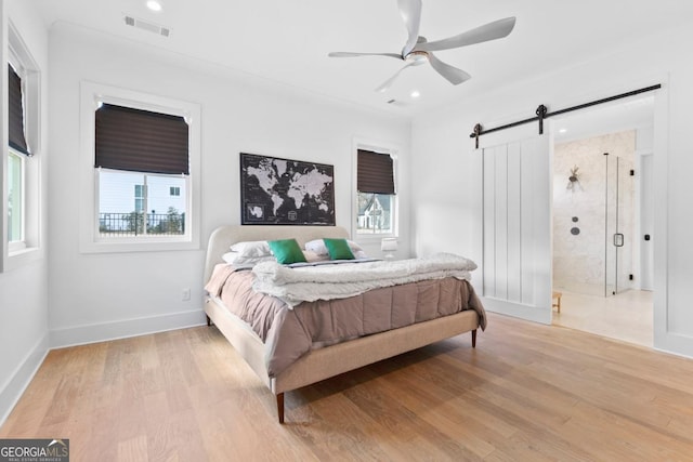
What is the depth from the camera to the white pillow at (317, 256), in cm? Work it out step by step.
Edges: (304, 255), (329, 259)
Actual size across the line of sight ≈ 29.0 cm
Size in the image = √((329 − 304)² + (259 − 255)²) = 25 px
Focal length ≈ 310 px
Depth = focal length × actual size / size in the image = 310 × 29.0 / 25 = 359.6 cm
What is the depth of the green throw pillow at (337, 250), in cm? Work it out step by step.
Edges: (323, 239), (355, 258)
Actual size across the line of sight ≈ 44.4 cm
Size in the image = √((355 − 323)² + (258 − 239)²) = 37 px
Depth = focal length × actual size / size in the image = 310 × 44.4 / 37 = 372.0 cm
